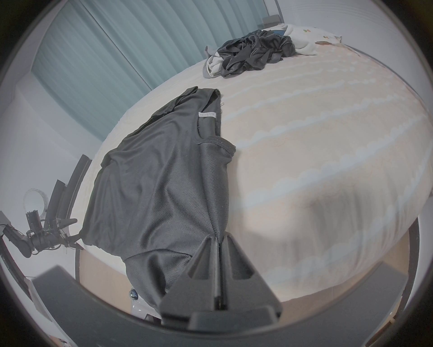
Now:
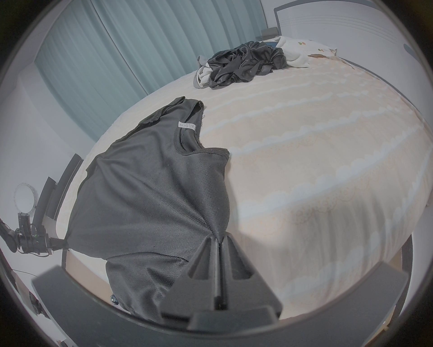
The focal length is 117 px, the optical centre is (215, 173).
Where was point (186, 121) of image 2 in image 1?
[204, 110]
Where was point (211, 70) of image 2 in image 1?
[222, 59]
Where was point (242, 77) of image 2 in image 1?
[254, 65]
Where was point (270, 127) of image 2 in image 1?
[292, 112]
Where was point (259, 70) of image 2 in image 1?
[269, 58]
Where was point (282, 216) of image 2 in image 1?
[316, 191]
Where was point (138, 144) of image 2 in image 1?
[155, 135]
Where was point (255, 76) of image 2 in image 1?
[266, 64]
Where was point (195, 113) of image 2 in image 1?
[212, 101]
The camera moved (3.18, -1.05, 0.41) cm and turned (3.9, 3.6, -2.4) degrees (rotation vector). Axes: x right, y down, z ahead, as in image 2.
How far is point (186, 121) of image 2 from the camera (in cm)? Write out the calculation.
Same point in image 1: (204, 110)
Lens distortion: too large to triangulate
Estimated depth: about 24.1 cm
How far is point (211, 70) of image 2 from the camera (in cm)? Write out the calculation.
Same point in image 1: (222, 59)
Lens distortion: too large to triangulate
Estimated depth: about 31.1 cm
